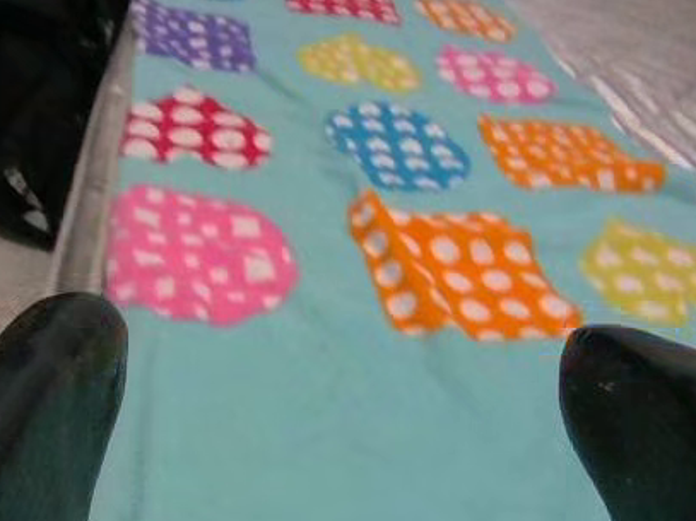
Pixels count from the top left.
[INFO] closer to camera (the spot at <250, 388> vs the spot at <257, 140>): The spot at <250, 388>
[INFO] line length the spot at <406, 238> to the spot at <257, 140>: 149 mm
[INFO] the spot at <406, 238> distance to camera: 456 mm
[INFO] camera-to-spot at <416, 262> distance: 440 mm
[INFO] camera-to-spot at <23, 323> distance: 84 mm
[INFO] 3D distance between the spot at <416, 262> and the spot at <243, 152>: 160 mm
[INFO] the spot at <524, 258> camera distance: 475 mm
[INFO] the spot at <243, 152> z-depth: 510 mm
